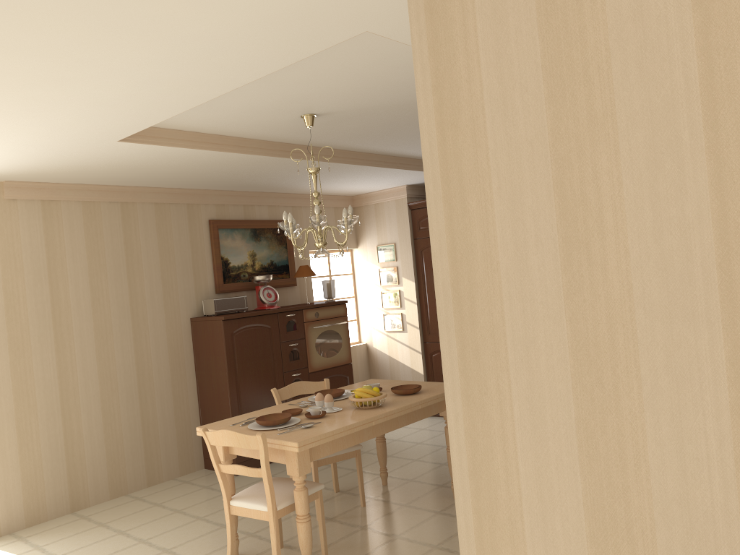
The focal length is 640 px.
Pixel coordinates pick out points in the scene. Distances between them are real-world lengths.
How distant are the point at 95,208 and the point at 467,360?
14.2 feet

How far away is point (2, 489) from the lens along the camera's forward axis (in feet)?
14.7

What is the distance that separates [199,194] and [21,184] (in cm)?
152

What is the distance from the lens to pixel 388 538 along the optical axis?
3.82 metres

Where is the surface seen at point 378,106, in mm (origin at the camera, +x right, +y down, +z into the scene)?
(51, -1053, 3948)

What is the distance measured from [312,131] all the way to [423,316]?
2997 millimetres

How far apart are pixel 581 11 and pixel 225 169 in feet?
12.9

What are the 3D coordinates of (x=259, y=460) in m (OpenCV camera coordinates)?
(-0.96, 1.59, 5.57)

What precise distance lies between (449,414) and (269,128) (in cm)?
302

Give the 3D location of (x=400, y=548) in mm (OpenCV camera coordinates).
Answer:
(175, 1548, 3655)

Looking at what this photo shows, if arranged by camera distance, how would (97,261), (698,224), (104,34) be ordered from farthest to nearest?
1. (97,261)
2. (104,34)
3. (698,224)

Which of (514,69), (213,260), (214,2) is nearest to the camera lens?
(514,69)

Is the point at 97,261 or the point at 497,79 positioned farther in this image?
the point at 97,261

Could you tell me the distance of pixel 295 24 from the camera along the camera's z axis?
233 cm

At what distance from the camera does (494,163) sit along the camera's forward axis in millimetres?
1553

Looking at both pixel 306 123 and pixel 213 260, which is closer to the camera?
pixel 306 123

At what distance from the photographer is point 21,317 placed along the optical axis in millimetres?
4663

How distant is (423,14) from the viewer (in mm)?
1664

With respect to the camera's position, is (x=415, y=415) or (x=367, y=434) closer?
(x=367, y=434)

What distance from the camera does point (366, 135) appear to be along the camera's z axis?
4.73 metres

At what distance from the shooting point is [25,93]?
9.16 ft

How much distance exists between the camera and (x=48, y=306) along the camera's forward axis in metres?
4.81

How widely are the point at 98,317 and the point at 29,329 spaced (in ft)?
1.72
